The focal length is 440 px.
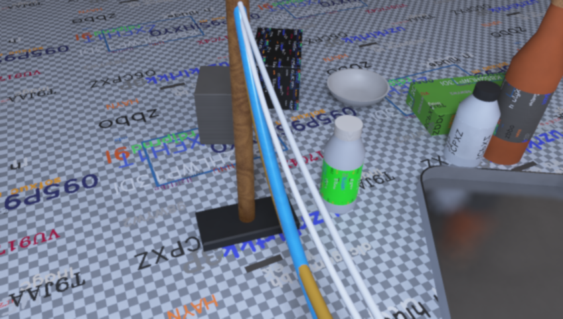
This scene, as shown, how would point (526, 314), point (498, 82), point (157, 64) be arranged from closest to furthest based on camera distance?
point (526, 314) → point (498, 82) → point (157, 64)

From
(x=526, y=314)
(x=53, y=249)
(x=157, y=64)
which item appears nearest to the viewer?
(x=526, y=314)

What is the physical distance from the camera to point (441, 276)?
44.7cm

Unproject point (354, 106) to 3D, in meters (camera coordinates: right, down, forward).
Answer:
(0.113, -0.083, 0.692)

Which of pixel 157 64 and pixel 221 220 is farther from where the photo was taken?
pixel 157 64

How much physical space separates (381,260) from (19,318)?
37.0 centimetres

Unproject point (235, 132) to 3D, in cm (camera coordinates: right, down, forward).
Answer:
(-4.4, -2.6, 42.3)

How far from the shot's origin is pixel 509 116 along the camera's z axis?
1.859 feet

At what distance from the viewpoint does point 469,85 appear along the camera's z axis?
2.268 feet

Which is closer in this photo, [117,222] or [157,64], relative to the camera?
[117,222]

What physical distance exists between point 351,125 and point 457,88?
0.299 m

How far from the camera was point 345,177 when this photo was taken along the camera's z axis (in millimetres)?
497

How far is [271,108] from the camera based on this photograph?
2.290 ft

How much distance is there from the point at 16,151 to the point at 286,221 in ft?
1.551

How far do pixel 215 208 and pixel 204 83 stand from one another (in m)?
0.178

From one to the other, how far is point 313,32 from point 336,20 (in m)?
0.080

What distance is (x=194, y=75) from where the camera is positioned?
2.530ft

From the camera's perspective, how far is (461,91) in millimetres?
678

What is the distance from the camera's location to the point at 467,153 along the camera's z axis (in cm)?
59.0

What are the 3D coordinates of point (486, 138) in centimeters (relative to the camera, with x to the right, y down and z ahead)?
(26.6, -2.7, 57.4)

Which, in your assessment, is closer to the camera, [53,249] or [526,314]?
[526,314]

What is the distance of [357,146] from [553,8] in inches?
10.52

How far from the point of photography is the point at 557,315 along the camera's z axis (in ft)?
1.439
